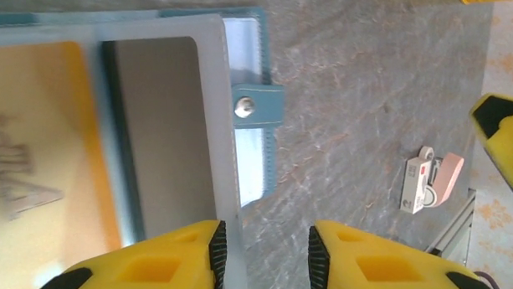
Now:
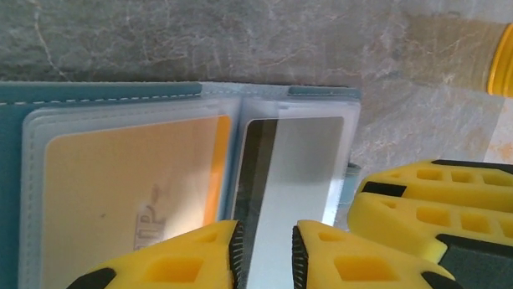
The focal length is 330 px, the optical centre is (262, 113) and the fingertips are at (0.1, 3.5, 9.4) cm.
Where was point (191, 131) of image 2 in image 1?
[25, 58]
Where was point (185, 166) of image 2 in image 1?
[33, 91]
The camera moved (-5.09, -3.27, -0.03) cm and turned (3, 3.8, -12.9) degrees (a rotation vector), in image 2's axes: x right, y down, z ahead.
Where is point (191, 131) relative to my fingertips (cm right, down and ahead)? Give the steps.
Match in image 1: (25, 58)
Lens distortion: small
Corrected for the turn = (25, 58) rotated by (-3, -3.8, 12.9) degrees = (11, 17)
Shift in x = 11 - 191 = -180 px
Pixels from centre = 11 - 262 = -251 px
Depth = (focal length * move right - pixels from centre * move ahead) / shift = (330 * (-5.09) - (-251) * (-0.03)) / (-180) = (-1679.7 - 7.53) / (-180) = -1687.23 / (-180) = 9.4 cm
Right of the camera = (x - centre x) * depth / focal length = (191 - 262) * 9.4 / 330 = -2.0 cm
Down from the camera = (y - centre y) * depth / focal length = (131 - 113) * 9.4 / 330 = 0.5 cm
From the fingertips = (right, down, depth) - fingertips = (-2.0, 0.5, 9.4) - (0.1, 3.5, 9.4) = (-2.1, -3.0, 0.0) cm
Between the fingers? no
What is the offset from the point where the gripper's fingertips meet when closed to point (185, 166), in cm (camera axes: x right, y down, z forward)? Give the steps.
Match in image 1: (33, 91)
Lens distortion: small
Corrected for the turn = (33, 91) rotated by (-3, -3.8, 12.9) degrees = (10, 52)
Shift in x = 10 - 185 = -175 px
Pixels from centre = 10 - 262 = -252 px
Depth = (focal length * move right - pixels from centre * move ahead) / shift = (330 * (-5.09) - (-252) * (-0.03)) / (-175) = (-1679.7 - 7.56) / (-175) = -1687.26 / (-175) = 9.6 cm
Right of the camera = (x - centre x) * depth / focal length = (185 - 262) * 9.6 / 330 = -2.2 cm
Down from the camera = (y - centre y) * depth / focal length = (166 - 113) * 9.6 / 330 = 1.5 cm
From the fingertips = (right, down, depth) - fingertips = (-2.2, 1.5, 9.6) - (0.1, 3.5, 9.4) = (-2.3, -2.0, 0.2) cm
Between the fingers? maybe
